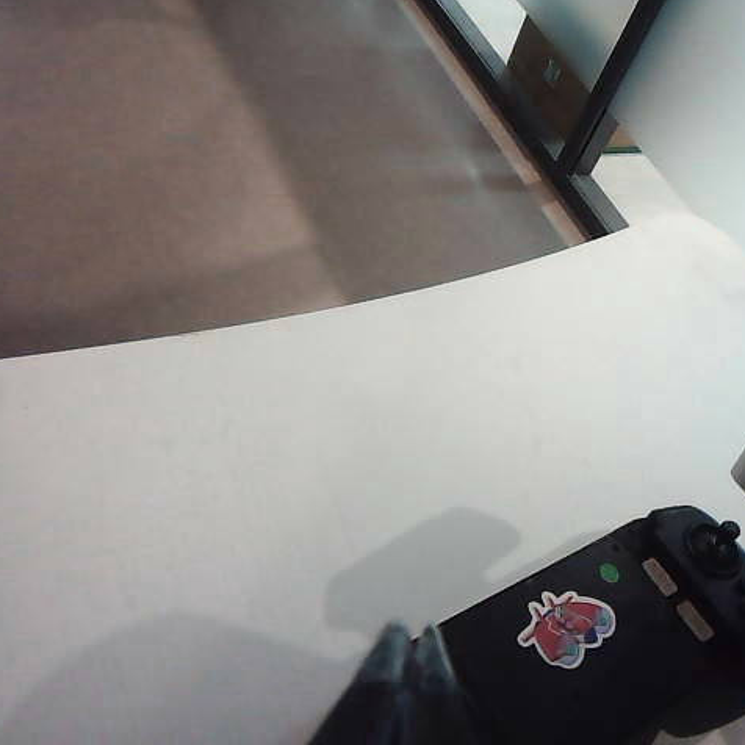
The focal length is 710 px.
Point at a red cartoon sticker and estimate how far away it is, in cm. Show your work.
Location: (572, 623)
Opposite edges: (531, 616), (602, 641)
Size in the image = sqrt((602 - 531)^2 + (641 - 616)^2) = 75 px
True size ≈ 3.5 cm
Depth = focal length * true size / size in the image = 710 * 3.5 / 75 = 33.1 cm
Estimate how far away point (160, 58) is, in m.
1.57
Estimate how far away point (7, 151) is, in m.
1.28
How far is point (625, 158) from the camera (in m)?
1.95
